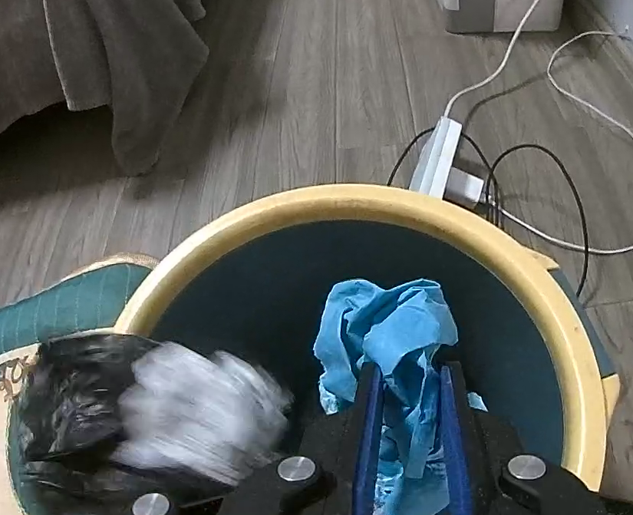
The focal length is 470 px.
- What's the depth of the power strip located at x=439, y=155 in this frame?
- 54.1 centimeters.
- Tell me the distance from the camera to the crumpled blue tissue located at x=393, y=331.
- 12.3 centimeters.
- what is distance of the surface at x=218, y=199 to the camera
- 67.0 centimeters.
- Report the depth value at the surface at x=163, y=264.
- 26.8 centimeters.
